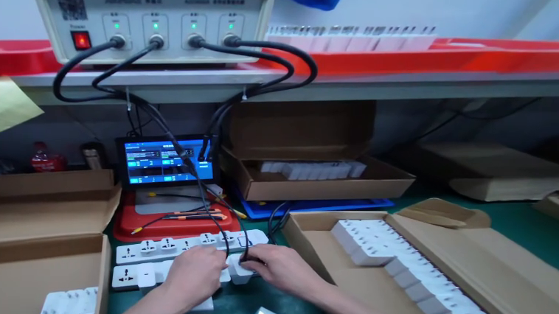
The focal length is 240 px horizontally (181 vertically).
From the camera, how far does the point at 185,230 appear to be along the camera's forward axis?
0.518m

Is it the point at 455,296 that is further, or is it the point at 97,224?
the point at 455,296

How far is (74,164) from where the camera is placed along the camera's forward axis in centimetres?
58.8

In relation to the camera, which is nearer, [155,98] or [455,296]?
[155,98]

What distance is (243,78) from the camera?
404 millimetres

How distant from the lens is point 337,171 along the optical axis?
3.002 ft

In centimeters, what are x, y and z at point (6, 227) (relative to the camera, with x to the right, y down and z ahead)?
(-60.0, 20.6, 33.0)

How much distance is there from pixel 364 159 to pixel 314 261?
1.796 ft

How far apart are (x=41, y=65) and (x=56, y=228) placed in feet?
1.428

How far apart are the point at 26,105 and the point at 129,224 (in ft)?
1.378

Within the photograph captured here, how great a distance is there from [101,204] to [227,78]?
0.504m

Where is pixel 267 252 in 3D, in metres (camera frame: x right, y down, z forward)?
(-0.015, 0.215, 0.405)

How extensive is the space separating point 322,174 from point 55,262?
0.826 meters

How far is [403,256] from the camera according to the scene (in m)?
0.630

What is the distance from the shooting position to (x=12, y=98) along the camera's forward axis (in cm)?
23.9

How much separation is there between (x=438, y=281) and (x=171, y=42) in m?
0.759

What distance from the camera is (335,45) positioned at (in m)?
0.534

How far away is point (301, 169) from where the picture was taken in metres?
0.861

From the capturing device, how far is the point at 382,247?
2.090ft

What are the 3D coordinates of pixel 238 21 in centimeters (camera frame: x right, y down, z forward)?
(-6.4, -26.0, 38.5)

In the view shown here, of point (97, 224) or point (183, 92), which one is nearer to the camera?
point (183, 92)
